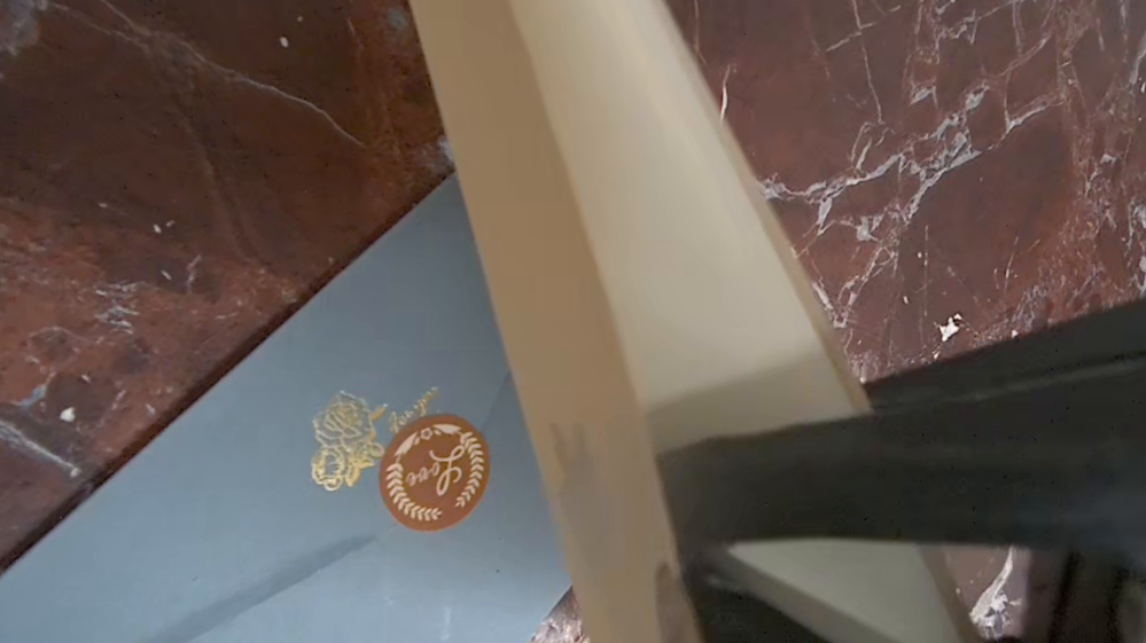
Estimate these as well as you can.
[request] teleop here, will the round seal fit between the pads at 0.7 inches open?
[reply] no
